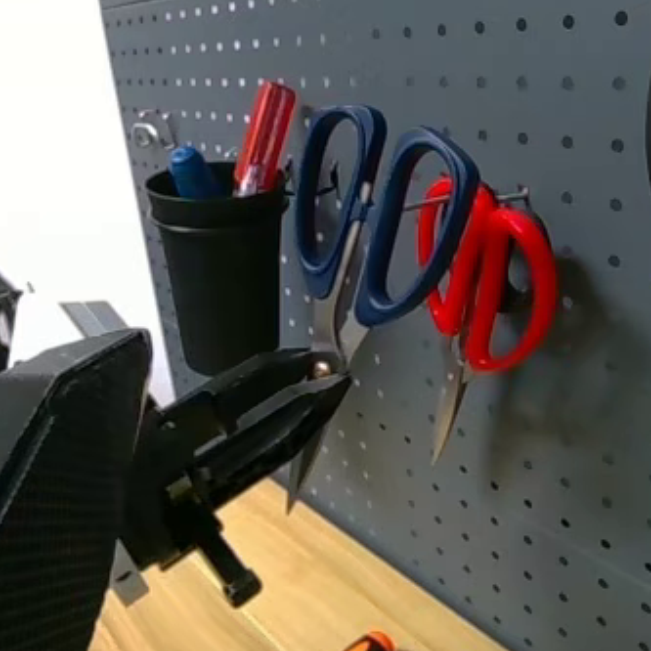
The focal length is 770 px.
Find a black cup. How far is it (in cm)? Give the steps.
Position in the image: (219, 241)
Endpoints: (171, 277), (278, 252)
Apparent size = √((278 − 171)² + (277 − 252)²) = 110 px
True size ≈ 6.5 cm
Distance = focal length × true size ÷ apparent size = 770 × 6.5 ÷ 110 = 45.5 cm
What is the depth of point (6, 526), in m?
0.064
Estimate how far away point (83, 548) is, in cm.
7.7
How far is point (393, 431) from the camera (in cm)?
52.5
